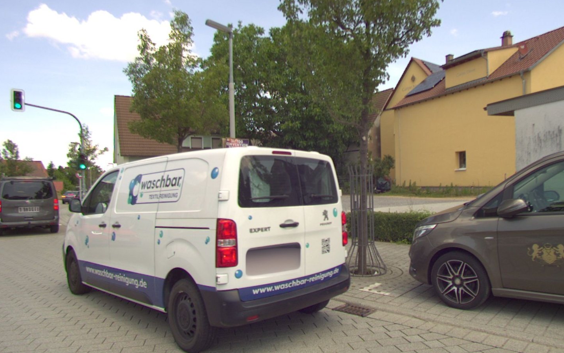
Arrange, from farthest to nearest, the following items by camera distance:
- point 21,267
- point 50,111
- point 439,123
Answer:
point 439,123
point 50,111
point 21,267

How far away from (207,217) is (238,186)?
1.43 ft

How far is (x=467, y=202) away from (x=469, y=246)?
0.77 meters

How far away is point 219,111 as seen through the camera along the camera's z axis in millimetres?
12200

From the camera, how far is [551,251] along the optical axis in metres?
3.86

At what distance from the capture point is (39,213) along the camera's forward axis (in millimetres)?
13699

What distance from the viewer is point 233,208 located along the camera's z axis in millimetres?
3238

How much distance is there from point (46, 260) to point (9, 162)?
51.4 meters

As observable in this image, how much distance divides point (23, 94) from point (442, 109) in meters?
24.4

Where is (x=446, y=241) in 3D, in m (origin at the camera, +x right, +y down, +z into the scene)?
(2.04, 0.78, 4.67)

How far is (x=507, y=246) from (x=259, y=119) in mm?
26695

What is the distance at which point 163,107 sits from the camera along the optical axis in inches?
431

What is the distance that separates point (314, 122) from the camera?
30724 millimetres

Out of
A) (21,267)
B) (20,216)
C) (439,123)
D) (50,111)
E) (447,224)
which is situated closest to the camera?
(447,224)

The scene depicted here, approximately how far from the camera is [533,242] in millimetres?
3965

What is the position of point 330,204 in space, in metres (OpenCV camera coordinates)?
(0.41, 0.23, 3.19)

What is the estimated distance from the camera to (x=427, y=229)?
16.2ft

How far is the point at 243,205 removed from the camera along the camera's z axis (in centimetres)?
317

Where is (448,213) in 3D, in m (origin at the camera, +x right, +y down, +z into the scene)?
(2.09, 0.45, 4.75)

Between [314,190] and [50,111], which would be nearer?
[314,190]

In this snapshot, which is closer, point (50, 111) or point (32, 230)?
point (32, 230)

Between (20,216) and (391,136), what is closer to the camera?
(20,216)

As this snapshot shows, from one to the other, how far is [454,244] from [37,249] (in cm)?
1086
